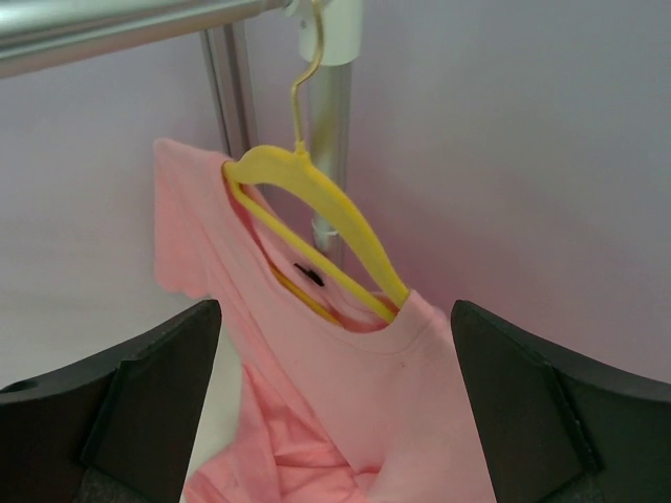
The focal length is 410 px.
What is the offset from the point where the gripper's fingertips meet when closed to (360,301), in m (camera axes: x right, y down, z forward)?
(0.013, 0.006, 0.083)

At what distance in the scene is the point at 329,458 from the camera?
0.509m

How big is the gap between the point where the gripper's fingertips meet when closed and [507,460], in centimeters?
7.2

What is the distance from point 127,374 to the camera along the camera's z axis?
0.084 metres

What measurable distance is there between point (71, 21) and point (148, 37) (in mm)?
20

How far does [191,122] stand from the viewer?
0.403m

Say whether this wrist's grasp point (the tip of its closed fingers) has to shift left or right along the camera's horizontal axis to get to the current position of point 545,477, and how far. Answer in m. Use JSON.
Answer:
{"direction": "right", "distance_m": 0.044}

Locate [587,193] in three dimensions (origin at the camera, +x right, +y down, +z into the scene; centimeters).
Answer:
(12.0, -3.0, 19.8)

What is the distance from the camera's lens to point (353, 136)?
29.3 centimetres

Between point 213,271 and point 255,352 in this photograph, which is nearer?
point 213,271

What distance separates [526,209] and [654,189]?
0.194 ft

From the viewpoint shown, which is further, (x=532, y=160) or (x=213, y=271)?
(x=213, y=271)

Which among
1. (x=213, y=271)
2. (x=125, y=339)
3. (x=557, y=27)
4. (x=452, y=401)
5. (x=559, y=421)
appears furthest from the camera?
(x=125, y=339)

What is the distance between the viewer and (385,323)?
22.1 centimetres

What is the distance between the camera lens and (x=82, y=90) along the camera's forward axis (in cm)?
32.1

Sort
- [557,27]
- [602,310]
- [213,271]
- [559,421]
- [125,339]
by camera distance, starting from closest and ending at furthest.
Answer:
[559,421]
[557,27]
[602,310]
[213,271]
[125,339]

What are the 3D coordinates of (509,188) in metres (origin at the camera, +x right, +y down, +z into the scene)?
(0.094, -0.038, 0.226)

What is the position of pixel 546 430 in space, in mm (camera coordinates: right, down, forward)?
(42, 35, 82)

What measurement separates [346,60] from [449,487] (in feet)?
0.808

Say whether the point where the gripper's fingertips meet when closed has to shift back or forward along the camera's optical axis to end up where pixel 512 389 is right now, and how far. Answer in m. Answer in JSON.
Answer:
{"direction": "back", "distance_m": 0.051}

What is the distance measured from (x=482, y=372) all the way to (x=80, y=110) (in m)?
0.361

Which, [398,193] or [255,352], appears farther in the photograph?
[255,352]

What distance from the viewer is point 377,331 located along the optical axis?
0.223m

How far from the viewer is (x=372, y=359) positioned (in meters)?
0.247

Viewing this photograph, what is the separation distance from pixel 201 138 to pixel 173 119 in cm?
3.8

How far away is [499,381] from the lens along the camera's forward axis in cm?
10.6

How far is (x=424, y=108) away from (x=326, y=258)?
107mm
